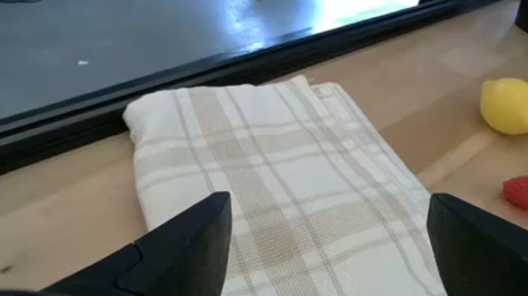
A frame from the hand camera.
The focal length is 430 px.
Operator: Is the lemon located at <511, 106> right of the gripper or left of it? Reply in plain English.
Robot: To reach the lemon located at <511, 106>, the hand has to go right.
Operator: Please check if the fingers are aligned to the cloth located at <279, 201> within 2.6 centimetres. Reply YES or NO.
Robot: NO.
Operator: Depth to the cloth located at <279, 201>, please. Give it in centimetres. Reply in plain English.
Robot: The distance between the lens and the cloth located at <279, 201> is 24.5 centimetres.
Operator: What is the projected distance from the fingertips to the lemon located at <511, 106> along the approach direction? Give it in centimetres. Reply in plain English.
Robot: The forward offset of the lemon located at <511, 106> from the gripper's fingertips along the gripper's pointing direction is 23.1 centimetres.
